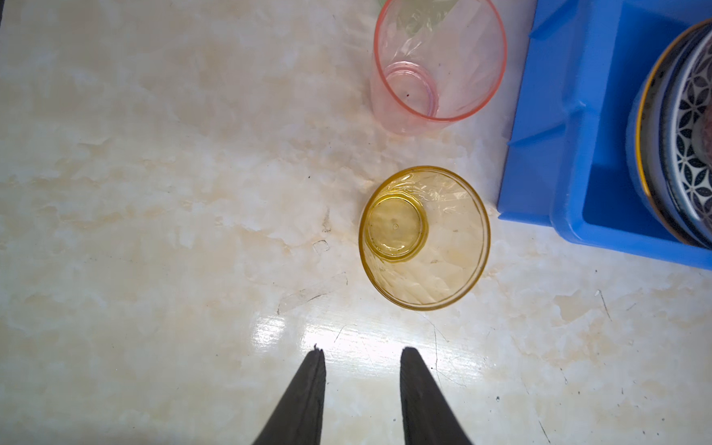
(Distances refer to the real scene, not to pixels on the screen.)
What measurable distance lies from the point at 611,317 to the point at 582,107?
9.25 inches

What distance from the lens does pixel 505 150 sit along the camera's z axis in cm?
26.1

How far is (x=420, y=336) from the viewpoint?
10.45 inches

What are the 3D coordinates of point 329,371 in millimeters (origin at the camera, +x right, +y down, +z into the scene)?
(-25, 130, 260)

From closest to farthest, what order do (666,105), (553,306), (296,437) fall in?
(296,437) → (666,105) → (553,306)

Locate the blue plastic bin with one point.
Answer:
[555,108]

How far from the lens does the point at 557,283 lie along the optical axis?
0.274 meters

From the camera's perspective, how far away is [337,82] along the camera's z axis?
0.244 metres

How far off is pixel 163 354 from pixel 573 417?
0.408 meters

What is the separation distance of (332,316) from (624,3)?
0.403m

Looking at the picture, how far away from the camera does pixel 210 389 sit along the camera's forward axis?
0.252 meters

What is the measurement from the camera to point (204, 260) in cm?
24.4

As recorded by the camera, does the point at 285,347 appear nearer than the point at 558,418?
Yes

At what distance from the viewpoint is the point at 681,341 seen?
11.40 inches

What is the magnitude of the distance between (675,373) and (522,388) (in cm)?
17.6

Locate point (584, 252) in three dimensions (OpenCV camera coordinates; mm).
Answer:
(233, 28, 274)

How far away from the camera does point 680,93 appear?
0.205 meters

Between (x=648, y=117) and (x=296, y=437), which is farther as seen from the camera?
(x=648, y=117)
